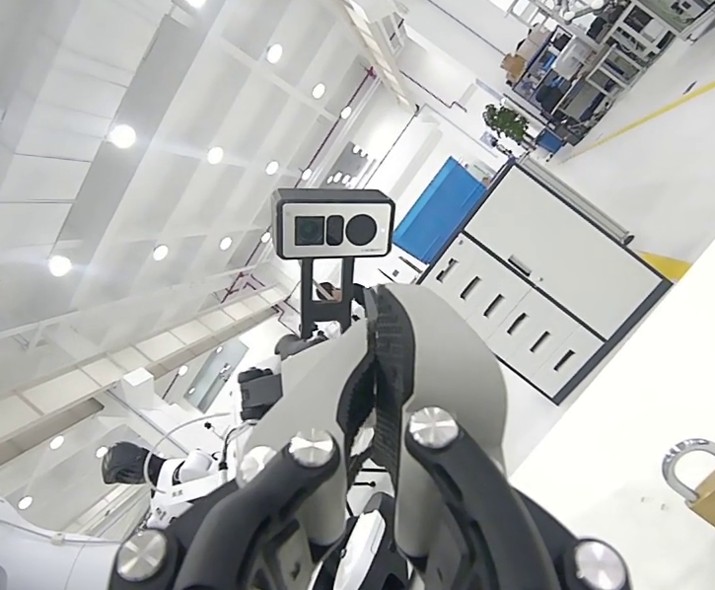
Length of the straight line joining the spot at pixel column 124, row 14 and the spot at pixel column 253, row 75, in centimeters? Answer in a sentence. Measured point to point, the spot at pixel column 124, row 14 and the spot at pixel column 253, row 75 are 174.1 centimeters apart.
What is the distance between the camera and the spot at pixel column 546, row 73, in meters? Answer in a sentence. In camera coordinates, the spot at pixel column 546, row 73 has a depth of 5.842 meters.
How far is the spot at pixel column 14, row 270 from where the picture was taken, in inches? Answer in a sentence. In this image, the depth of the spot at pixel column 14, row 270 is roughly 150.1 inches.
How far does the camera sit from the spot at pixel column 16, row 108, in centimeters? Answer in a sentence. Measured from the camera, the spot at pixel column 16, row 108 is 311.1 centimeters away.
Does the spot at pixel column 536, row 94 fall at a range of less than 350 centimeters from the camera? No
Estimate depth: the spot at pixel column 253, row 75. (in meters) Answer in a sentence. Seen from the camera, the spot at pixel column 253, row 75 lies at a depth of 4.870 meters.
